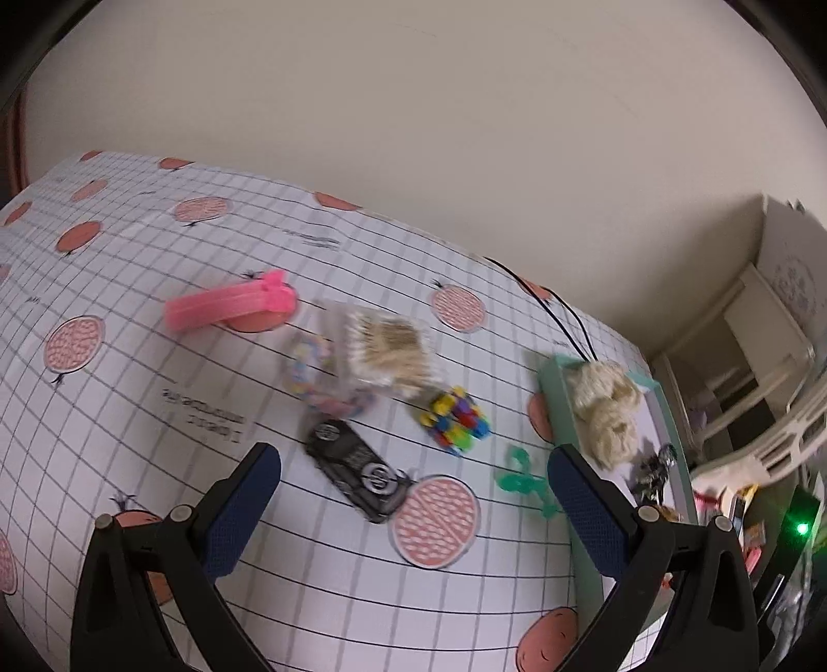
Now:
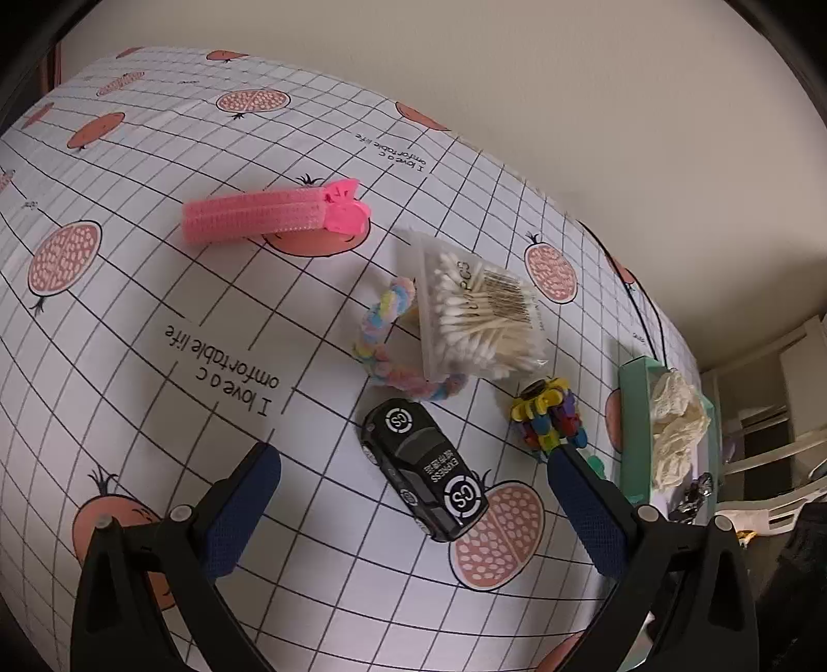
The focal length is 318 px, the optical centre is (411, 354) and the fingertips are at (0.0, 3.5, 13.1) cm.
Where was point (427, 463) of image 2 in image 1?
[347, 456]
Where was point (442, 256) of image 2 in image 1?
[349, 315]
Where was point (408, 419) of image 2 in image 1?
[333, 431]
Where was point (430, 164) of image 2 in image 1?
[344, 243]
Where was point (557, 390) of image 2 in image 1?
[451, 395]
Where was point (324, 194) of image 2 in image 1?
[263, 285]
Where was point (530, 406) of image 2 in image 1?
[432, 412]
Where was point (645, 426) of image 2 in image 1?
[568, 414]
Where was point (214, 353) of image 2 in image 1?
[199, 404]
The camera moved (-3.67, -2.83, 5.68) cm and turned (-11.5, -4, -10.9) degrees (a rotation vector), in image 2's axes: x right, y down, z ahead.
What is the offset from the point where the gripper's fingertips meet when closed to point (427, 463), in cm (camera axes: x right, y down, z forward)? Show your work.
In image 1: (347, 456)
Lens distortion: small
Without the rotation = (347, 456) rotated by (11.5, 4, 10.9) degrees = (360, 378)
Shift in y = 378 - 463 = -85 px
Pixels from centre = 378 - 354 = 24 px
Depth = (focal length * move down - pixels from centre * move ahead) / shift = (318 * (-2.83) - 24 * 5.68) / (-85) = (-899.94 - 136.32) / (-85) = -1036.26 / (-85) = 12.2 cm
Right of the camera = (x - centre x) * depth / focal length = (427 - 411) * 12.2 / 318 = 0.6 cm
Down from the camera = (y - centre y) * depth / focal length = (463 - 354) * 12.2 / 318 = 4.2 cm
From the fingertips = (right, down, depth) - fingertips = (0.6, 4.2, 12.2) - (0.0, 3.5, 13.1) = (0.6, 0.7, -0.9) cm
Would the fingertips close on that exact spot? yes
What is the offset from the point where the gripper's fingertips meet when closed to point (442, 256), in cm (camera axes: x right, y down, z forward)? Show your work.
In image 1: (349, 315)
Lens distortion: small
Without the rotation = (349, 315) rotated by (11.5, 4, 10.9) degrees = (384, 239)
Shift in x = 384 - 442 = -58 px
Pixels from centre = 384 - 411 = -27 px
Depth = (focal length * move right - pixels from centre * move ahead) / shift = (318 * (-3.67) - (-27) * 5.68) / (-58) = (-1167.06 - (-153.36)) / (-58) = -1013.7 / (-58) = 17.5 cm
Right of the camera ≈ 1.8 cm
Down from the camera ≈ -5.6 cm
From the fingertips = (right, down, depth) - fingertips = (1.8, -5.6, 17.5) - (0.0, 3.5, 13.1) = (1.8, -9.1, 4.4) cm
Would the fingertips close on that exact spot? no
